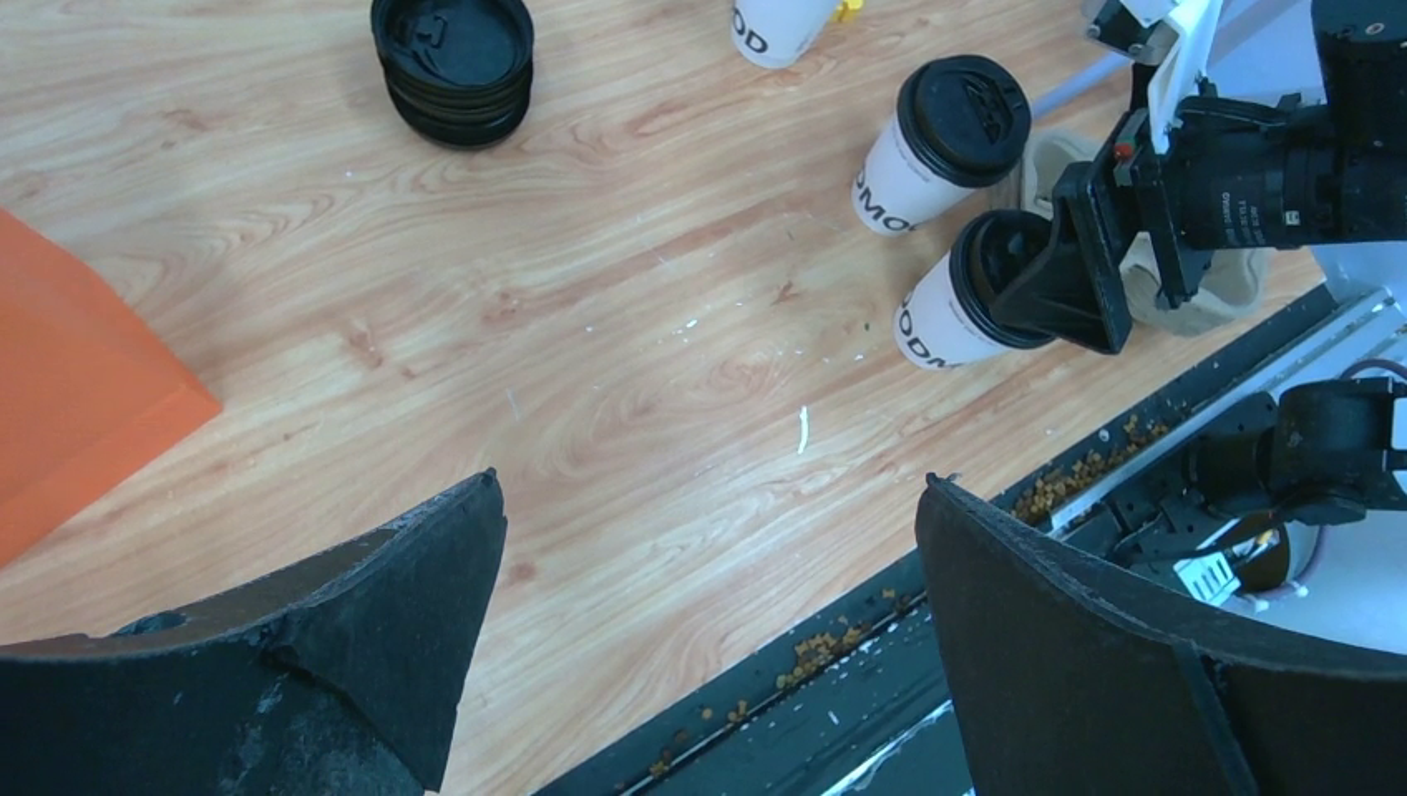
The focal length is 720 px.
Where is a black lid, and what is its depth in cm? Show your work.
Position in the image: (964, 108)
Edge pixels: (927, 65), (1007, 173)
Apparent size = sqrt((1007 - 927)^2 + (173 - 65)^2) = 134 px
Actual size ≈ 8.4 cm
Depth = focal length * actual size / apparent size = 720 * 8.4 / 134 = 45.1 cm
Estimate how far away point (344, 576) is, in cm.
8.9
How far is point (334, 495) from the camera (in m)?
0.42
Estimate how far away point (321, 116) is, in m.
0.47
